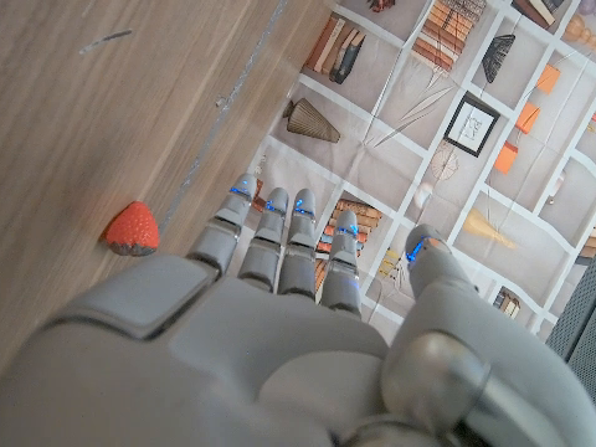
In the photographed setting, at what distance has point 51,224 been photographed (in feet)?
0.657

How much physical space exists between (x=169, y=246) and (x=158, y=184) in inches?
5.68

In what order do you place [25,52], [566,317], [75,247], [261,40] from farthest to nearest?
[566,317], [261,40], [75,247], [25,52]

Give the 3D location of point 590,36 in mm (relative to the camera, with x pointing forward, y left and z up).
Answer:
(617, -683, 402)

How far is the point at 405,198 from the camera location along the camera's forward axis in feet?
2.093

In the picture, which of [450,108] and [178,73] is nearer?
[178,73]

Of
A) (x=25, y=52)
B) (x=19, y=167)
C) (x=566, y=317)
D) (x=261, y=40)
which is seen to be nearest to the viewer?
(x=25, y=52)

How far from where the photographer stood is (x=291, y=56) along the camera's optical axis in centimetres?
51.5

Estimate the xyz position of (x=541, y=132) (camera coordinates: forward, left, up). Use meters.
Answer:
(0.630, -0.583, 0.201)

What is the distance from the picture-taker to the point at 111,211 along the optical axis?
0.255m

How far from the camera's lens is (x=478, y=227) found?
64.3 cm

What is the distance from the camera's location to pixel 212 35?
0.263 metres

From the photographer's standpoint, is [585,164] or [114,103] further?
[585,164]

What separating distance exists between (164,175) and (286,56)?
1.020ft

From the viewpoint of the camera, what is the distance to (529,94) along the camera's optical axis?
0.626 metres

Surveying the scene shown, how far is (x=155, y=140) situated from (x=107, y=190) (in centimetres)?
5.9

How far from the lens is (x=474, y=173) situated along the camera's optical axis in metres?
0.635

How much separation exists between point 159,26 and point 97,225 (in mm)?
154

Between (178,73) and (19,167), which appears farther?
(178,73)

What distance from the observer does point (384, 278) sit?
2.128 feet

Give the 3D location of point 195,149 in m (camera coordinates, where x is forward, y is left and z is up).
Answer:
(0.348, 0.124, 0.083)

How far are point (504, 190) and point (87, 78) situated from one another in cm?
77.7

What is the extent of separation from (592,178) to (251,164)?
0.827 meters
